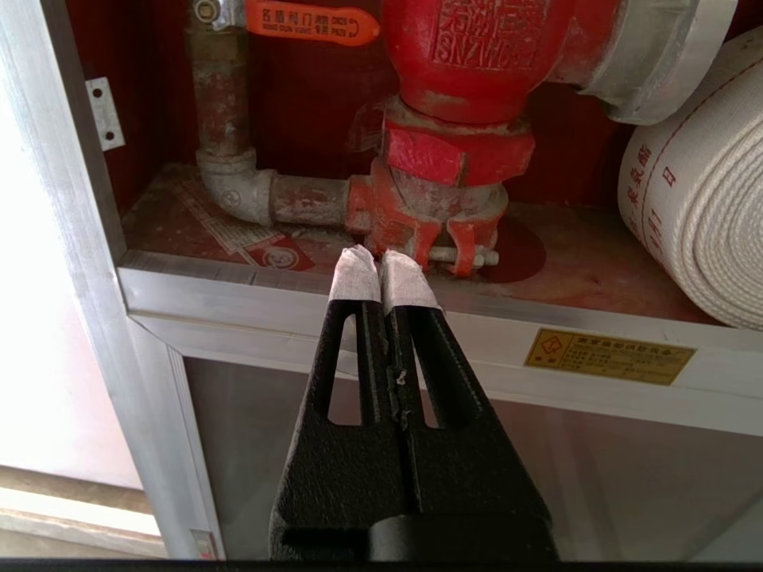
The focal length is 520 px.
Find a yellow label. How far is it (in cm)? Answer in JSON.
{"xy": [608, 356], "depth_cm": 31.9}
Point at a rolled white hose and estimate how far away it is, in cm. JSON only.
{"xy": [745, 191], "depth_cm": 28.3}
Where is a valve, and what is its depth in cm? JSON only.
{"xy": [468, 63], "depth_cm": 26.1}
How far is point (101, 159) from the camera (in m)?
0.296
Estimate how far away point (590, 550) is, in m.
0.479
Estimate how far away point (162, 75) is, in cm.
42.2
